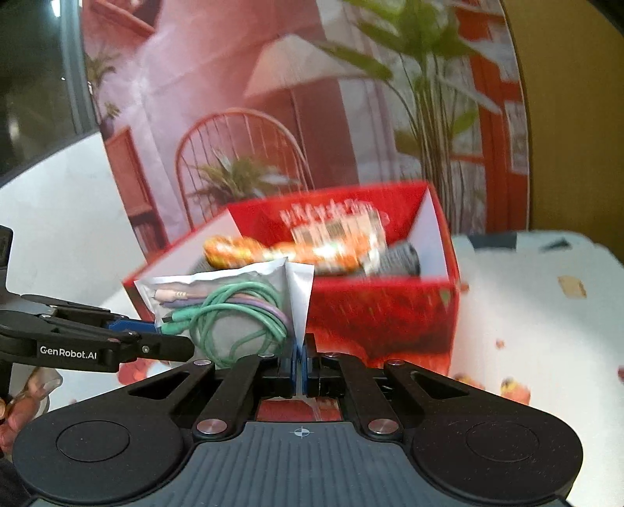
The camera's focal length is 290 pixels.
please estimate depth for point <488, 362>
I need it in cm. 23.2 centimetres
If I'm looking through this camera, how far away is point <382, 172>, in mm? 600 millimetres
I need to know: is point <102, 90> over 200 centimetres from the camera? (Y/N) N
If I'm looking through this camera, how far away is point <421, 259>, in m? 0.255 metres
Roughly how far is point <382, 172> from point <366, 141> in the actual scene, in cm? 7.8 centimetres
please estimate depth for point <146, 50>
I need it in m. 0.591 metres
